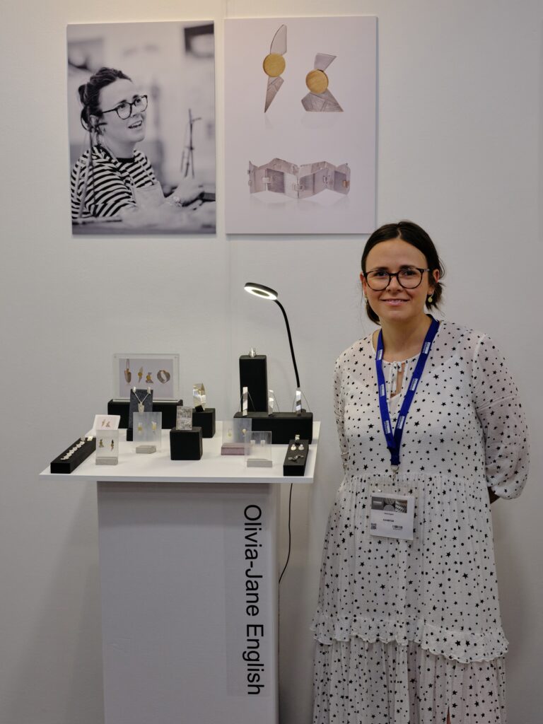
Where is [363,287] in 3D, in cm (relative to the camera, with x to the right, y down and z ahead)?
(26, -21, 232)

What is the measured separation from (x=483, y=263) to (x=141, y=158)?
128cm

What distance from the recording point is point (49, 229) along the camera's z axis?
3.03 m

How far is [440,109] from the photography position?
9.32ft

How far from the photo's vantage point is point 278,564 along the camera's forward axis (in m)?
2.92

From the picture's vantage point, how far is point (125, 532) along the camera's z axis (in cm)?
240

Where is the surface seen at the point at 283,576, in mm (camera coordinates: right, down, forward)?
(47, 823, 3127)

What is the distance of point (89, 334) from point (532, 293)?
1632 millimetres

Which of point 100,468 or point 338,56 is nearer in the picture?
point 100,468

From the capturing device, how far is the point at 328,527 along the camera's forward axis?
248 cm

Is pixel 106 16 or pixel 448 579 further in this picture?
pixel 106 16

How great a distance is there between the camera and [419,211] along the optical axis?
2891 millimetres

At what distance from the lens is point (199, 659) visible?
244 cm

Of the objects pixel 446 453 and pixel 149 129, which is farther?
pixel 149 129

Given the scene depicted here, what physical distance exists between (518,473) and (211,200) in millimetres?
1415

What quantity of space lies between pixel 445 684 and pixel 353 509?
1.74 feet

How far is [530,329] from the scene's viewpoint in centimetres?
292

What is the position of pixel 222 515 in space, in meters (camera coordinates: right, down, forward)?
(-0.14, 0.44, 2.35)

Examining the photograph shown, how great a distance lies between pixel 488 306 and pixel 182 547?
1.38 metres

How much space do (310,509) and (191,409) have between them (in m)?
0.78

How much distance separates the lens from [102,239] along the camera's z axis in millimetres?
3008
